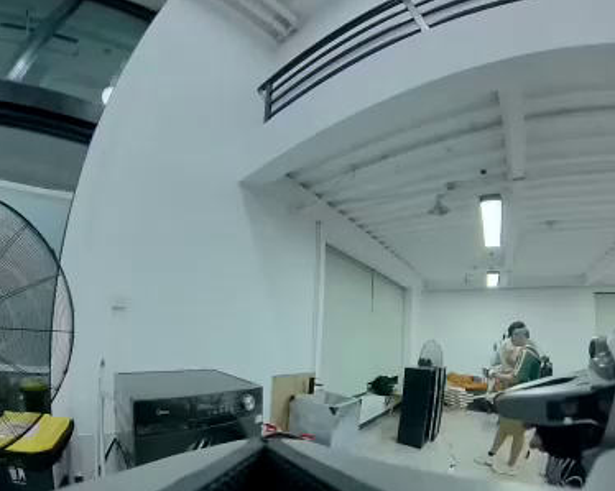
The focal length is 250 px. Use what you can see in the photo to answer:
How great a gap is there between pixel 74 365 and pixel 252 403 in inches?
41.25

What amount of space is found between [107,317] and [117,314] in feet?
0.21

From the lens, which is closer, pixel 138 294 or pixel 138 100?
pixel 138 294

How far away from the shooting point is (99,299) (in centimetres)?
110.9

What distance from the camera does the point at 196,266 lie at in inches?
66.74

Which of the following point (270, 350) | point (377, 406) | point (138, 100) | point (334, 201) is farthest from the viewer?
point (377, 406)

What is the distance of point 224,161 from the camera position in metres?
2.12

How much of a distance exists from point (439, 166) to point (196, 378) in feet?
8.74

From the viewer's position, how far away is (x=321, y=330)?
8.933ft

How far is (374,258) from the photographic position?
422.3 centimetres

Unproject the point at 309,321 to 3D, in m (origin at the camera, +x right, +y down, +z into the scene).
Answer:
(0.043, 0.816, 2.652)

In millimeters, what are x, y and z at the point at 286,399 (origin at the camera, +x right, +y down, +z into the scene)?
(-153, 1474, 2087)

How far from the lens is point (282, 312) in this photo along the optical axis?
231.6 cm

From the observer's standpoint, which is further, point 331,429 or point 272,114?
point 272,114

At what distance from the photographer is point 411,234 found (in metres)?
3.90

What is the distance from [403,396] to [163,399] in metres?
3.32

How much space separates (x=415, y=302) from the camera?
5.95 metres

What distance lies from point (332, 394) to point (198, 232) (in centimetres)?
210.4

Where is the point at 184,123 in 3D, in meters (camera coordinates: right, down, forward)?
(-0.930, -1.042, 1.878)

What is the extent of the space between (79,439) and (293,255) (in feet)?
7.77

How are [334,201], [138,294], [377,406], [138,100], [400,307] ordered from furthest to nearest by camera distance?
[400,307] → [377,406] → [334,201] → [138,100] → [138,294]

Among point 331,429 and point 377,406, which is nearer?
point 331,429

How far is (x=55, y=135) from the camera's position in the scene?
4.428ft
